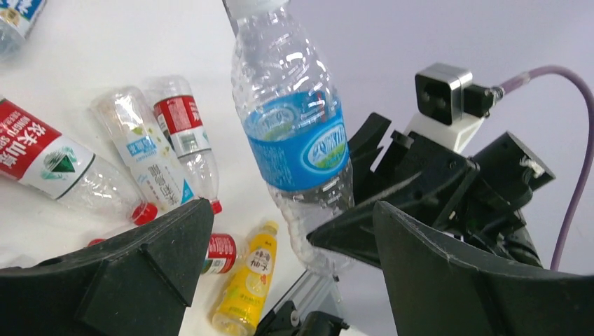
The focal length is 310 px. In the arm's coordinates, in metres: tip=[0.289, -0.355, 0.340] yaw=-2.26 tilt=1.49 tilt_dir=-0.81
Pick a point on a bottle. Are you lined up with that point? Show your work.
Bottle: pixel (297, 133)
Where the gripper would land if lowered vertically: (37, 278)
Offset right in the image ≈ 0.008 m
Offset up in the image ≈ 0.050 m
Image right, in the arm's axes = (cos(yaw), sin(yaw)) = (cos(-2.26), sin(-2.26)) = (-0.636, -0.772)
Image up, in the arm's axes = (-sin(yaw), cos(yaw)) = (0.772, -0.636)
Move = offset right × image right + offset up × image up = 0.008 × (-0.636, -0.772) + 0.050 × (0.772, -0.636) = (0.034, -0.038) m
Target = tip + move = (0.289, -0.355) + (0.034, -0.038) = (0.323, -0.393) m
Distance to move = √(0.034² + (-0.038)²) = 0.051 m
Lined up (within 0.02 m)? 0.051 ≥ 0.02, so no
